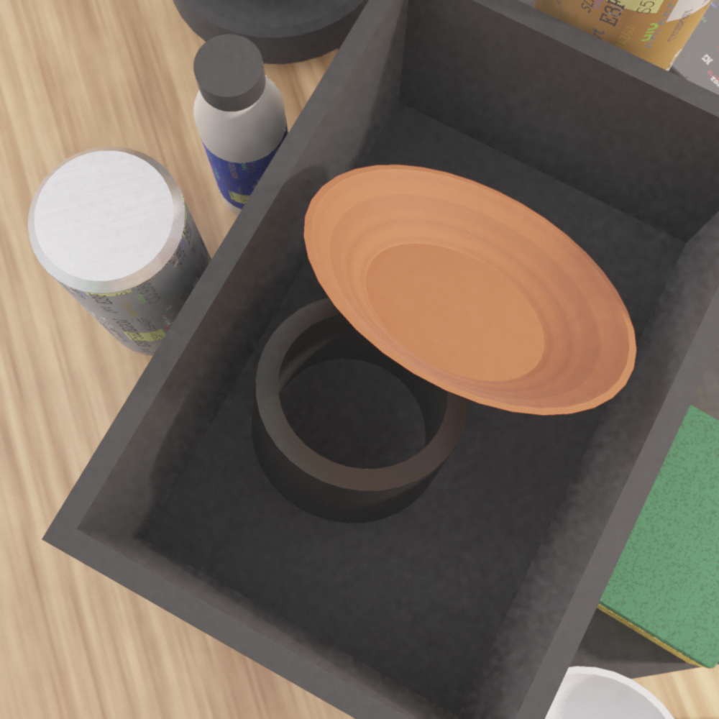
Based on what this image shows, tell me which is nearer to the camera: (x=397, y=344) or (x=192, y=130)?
(x=397, y=344)

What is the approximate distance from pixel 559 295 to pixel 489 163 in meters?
0.140

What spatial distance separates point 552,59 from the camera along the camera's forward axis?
41.7cm

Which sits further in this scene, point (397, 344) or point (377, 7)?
point (377, 7)

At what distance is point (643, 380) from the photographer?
16.86 inches

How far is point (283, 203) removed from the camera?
401mm

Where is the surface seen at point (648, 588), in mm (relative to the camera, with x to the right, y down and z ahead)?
(139, 110, 440)

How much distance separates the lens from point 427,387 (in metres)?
0.439

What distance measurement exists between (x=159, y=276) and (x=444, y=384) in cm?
13.9

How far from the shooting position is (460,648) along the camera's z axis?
1.498 feet

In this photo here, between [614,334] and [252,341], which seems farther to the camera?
[252,341]

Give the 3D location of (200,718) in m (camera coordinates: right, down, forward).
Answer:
(-0.079, 0.178, 0.451)

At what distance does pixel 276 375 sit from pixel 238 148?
10.9 cm

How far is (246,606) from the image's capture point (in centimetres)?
41.7

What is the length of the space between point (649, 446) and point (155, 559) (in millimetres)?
215

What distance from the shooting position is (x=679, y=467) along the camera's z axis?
45.3 centimetres

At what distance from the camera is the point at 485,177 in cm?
51.4
